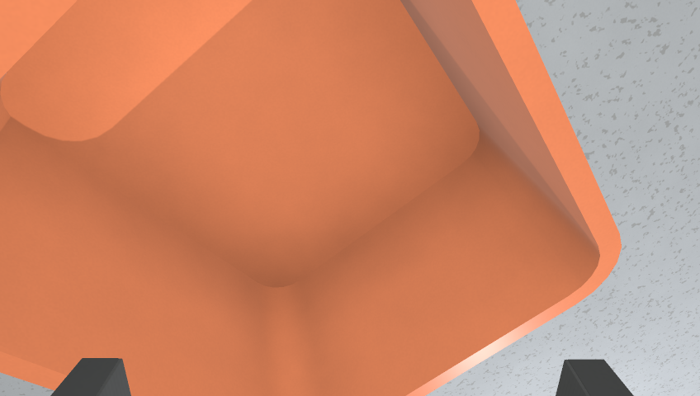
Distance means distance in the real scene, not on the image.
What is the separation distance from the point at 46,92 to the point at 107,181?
0.120ft

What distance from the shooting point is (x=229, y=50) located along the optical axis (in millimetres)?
153

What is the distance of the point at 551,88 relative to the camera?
95mm

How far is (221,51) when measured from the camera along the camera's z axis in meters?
0.152

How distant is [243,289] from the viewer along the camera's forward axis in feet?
0.667

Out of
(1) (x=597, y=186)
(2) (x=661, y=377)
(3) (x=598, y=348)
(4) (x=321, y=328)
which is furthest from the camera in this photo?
(2) (x=661, y=377)

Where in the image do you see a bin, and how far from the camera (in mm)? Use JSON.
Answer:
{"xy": [284, 193], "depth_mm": 191}

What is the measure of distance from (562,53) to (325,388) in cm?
16.3

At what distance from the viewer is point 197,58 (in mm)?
152

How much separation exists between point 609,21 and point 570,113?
4.0cm

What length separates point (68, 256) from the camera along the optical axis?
135 millimetres

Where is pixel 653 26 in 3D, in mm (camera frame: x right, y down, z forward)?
(124, -70, 188)

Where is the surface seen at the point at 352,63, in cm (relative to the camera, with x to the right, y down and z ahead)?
(0.1, -4.8, 16.5)

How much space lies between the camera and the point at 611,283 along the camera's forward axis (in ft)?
0.961

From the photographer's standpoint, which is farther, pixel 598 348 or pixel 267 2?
pixel 598 348

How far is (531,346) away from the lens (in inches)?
12.43

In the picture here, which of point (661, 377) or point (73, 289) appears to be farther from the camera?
point (661, 377)

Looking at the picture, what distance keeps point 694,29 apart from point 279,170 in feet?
0.603
